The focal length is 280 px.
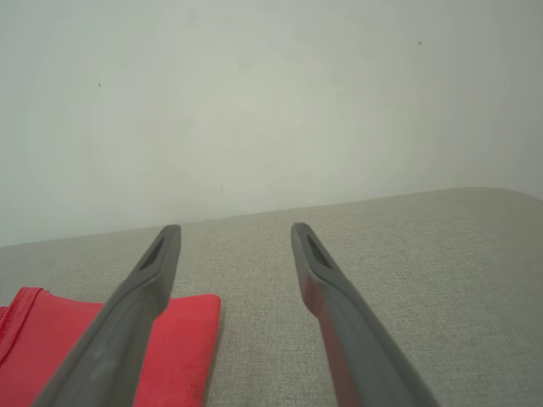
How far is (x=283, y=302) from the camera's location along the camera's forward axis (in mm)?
247

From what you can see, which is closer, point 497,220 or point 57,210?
point 497,220

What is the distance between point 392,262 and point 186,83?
0.459 meters

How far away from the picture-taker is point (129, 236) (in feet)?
1.429

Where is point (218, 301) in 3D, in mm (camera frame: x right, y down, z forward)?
(-45, 85, 230)

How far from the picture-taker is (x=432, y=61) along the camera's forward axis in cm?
49.1

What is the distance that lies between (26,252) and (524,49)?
2.987 ft

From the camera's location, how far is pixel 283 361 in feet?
0.640

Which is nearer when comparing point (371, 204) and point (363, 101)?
point (371, 204)

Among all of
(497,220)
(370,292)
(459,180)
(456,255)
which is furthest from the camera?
(459,180)

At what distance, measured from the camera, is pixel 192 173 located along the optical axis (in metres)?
0.579

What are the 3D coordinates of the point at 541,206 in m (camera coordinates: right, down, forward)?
(0.347, 0.004, 0.370)

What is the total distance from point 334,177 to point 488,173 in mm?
289

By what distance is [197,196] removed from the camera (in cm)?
59.8

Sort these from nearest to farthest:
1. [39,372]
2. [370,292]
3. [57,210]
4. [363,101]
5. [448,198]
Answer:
[39,372]
[370,292]
[448,198]
[363,101]
[57,210]

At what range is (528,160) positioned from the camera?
0.546m

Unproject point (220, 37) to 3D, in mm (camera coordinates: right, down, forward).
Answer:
(-88, -287, 486)

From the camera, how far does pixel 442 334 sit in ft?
0.661

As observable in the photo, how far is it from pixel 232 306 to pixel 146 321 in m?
0.187

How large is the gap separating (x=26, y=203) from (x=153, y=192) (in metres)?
0.343

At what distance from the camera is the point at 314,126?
537 mm

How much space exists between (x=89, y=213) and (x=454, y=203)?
72.2 cm

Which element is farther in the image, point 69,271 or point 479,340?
point 69,271
